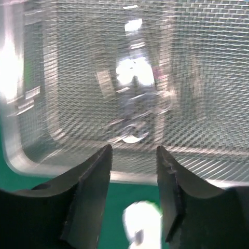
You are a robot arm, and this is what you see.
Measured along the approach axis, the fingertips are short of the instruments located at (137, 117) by 10.2 cm.
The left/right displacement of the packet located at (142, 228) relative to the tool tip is 0.6 cm to the right.
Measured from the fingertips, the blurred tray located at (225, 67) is 18.1 cm away.
